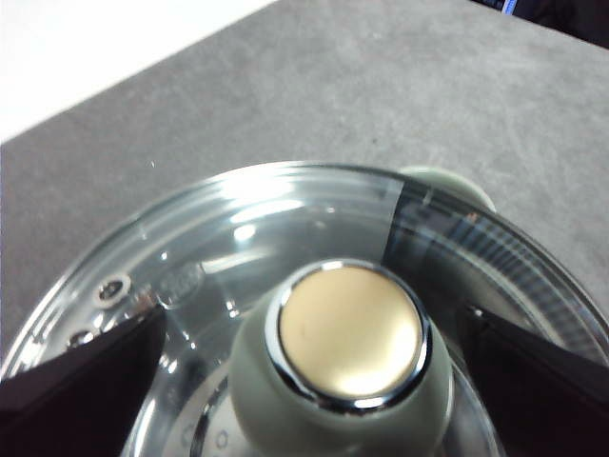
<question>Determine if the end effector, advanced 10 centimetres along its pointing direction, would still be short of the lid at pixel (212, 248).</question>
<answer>No.</answer>
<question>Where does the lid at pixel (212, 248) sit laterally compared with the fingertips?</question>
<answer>Left by 4.8 centimetres.</answer>
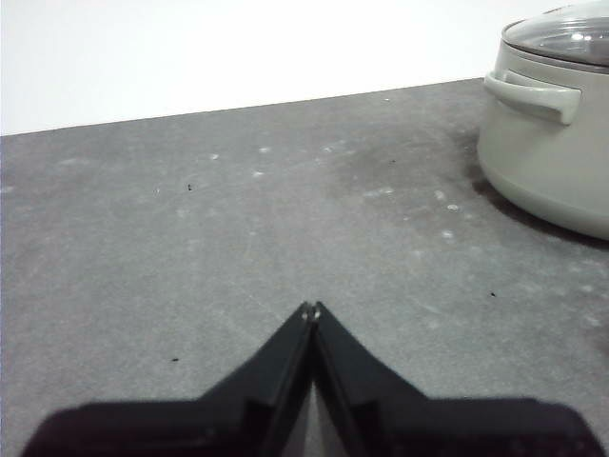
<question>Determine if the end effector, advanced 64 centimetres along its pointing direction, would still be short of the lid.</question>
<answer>No.</answer>
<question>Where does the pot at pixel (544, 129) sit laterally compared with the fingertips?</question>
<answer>Right by 17.2 centimetres.</answer>
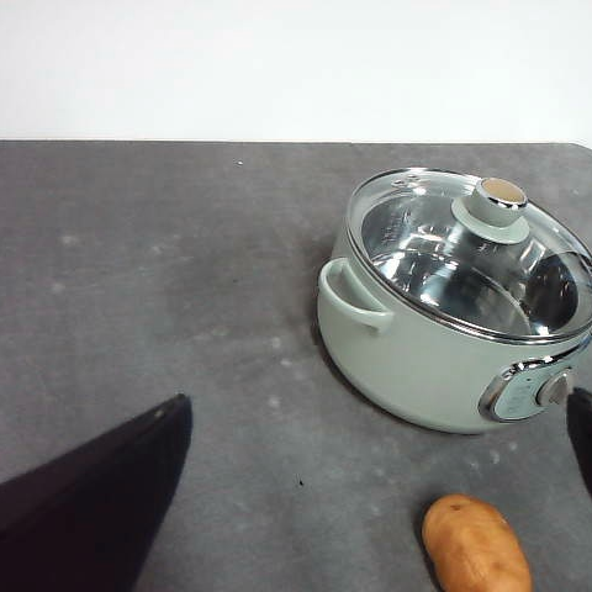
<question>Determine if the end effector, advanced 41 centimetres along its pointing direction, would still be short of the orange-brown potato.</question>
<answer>No.</answer>
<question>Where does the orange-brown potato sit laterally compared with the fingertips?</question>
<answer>Right by 6.1 centimetres.</answer>
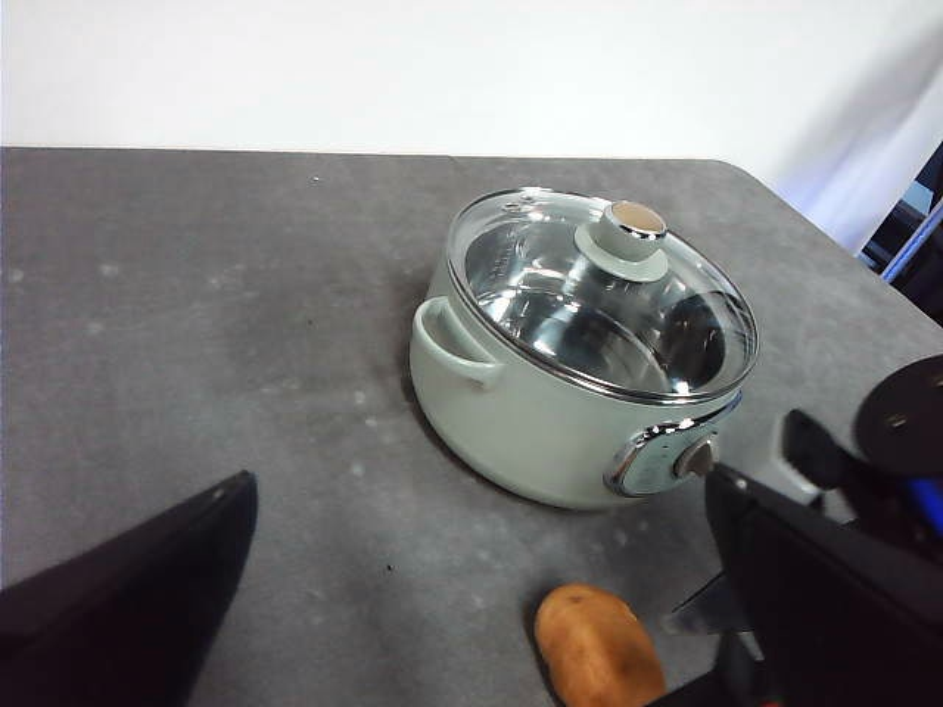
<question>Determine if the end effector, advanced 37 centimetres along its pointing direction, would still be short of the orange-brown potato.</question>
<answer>No.</answer>
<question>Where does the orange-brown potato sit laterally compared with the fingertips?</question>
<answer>Right by 6.4 centimetres.</answer>
